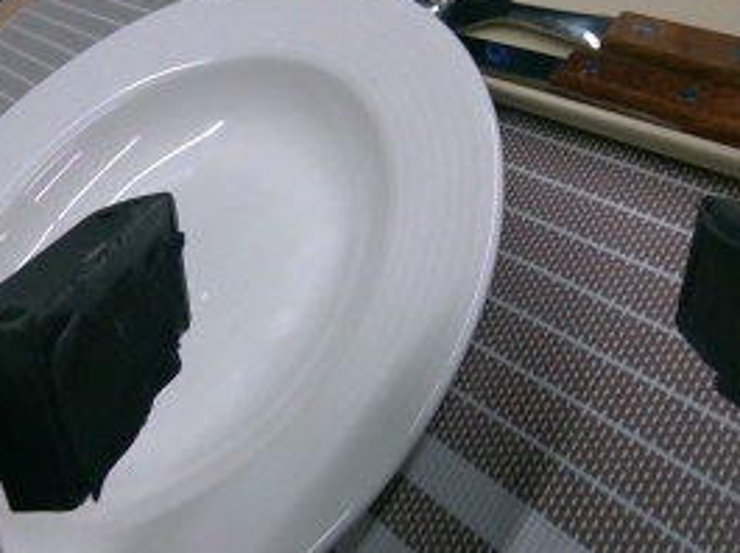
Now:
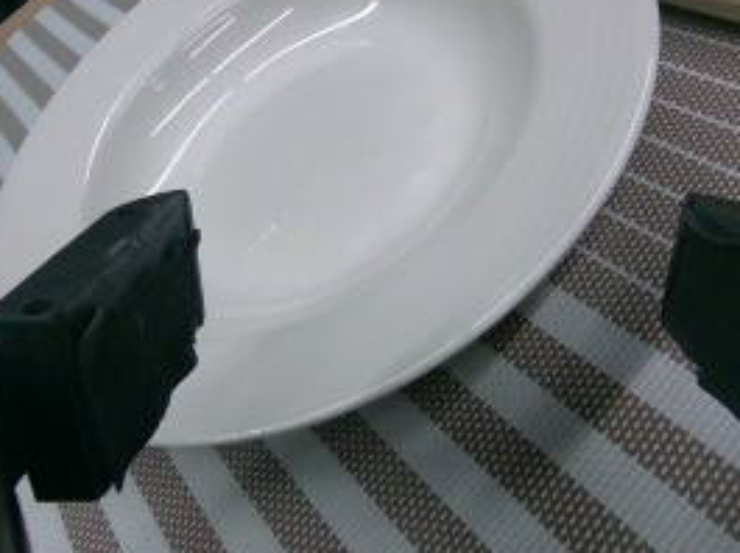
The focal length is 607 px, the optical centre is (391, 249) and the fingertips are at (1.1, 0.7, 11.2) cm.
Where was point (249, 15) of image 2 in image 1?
[98, 144]
